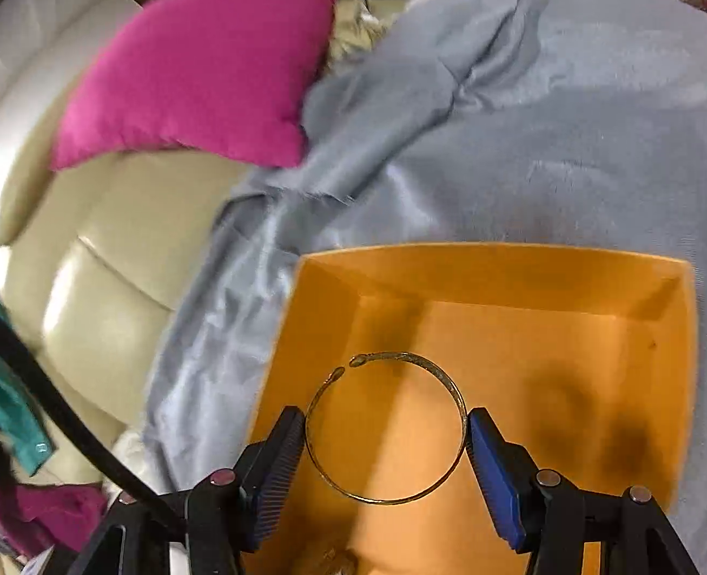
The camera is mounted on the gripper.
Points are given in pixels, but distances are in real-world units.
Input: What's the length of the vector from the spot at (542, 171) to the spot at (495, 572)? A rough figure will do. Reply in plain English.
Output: From the spot at (542, 171) to the spot at (495, 572) it is 254 mm.
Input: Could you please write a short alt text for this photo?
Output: A robotic gripper holds a thin metal bangle above an open box, with a sofa and a cushion in the background.
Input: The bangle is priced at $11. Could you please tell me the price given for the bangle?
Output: $11
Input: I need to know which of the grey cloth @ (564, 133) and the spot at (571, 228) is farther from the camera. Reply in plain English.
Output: Given the grey cloth @ (564, 133) and the spot at (571, 228), the farther one from the lens is the grey cloth @ (564, 133).
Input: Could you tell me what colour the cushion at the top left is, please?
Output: Bright pink, or magenta
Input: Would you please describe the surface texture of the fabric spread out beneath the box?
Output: The fabric looks soft and rumpled, with creases and folds.
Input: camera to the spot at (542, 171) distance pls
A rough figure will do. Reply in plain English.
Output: Measured from the camera, the spot at (542, 171) is 202 mm away.
